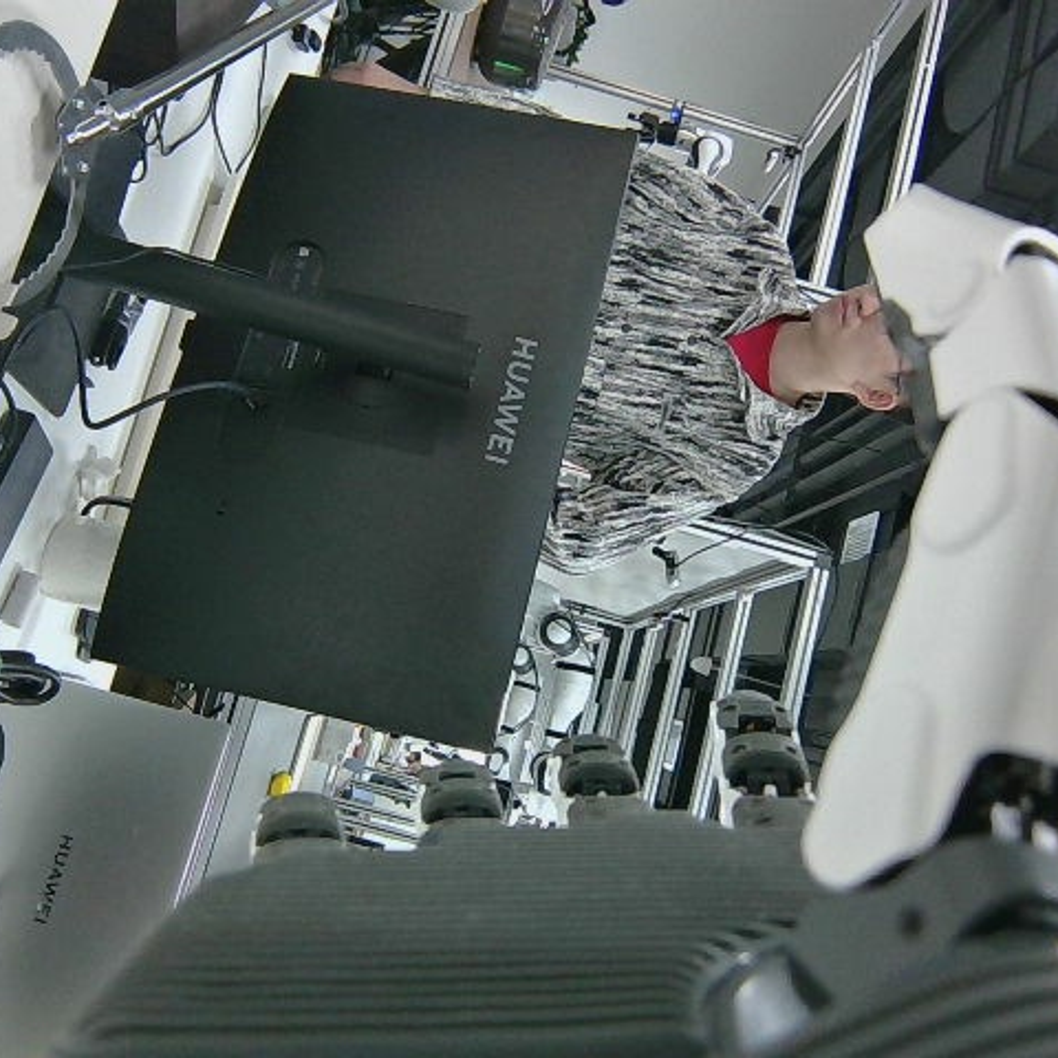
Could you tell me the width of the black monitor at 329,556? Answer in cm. 31.4
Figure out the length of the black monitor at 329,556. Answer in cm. 51.4
